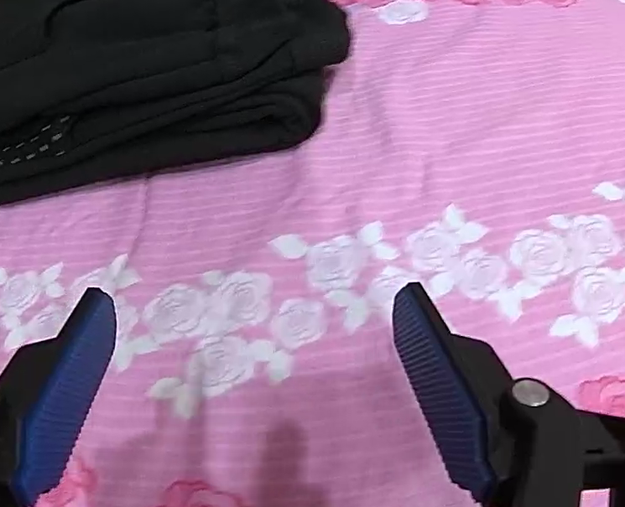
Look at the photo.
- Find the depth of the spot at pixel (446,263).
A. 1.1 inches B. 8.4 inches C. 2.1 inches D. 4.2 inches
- B
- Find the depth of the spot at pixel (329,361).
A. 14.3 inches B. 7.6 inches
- B
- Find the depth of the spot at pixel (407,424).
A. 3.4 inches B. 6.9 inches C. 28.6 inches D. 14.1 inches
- B
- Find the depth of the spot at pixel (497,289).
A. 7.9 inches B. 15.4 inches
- A
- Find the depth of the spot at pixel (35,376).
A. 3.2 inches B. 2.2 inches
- A
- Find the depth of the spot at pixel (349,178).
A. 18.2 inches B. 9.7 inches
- B
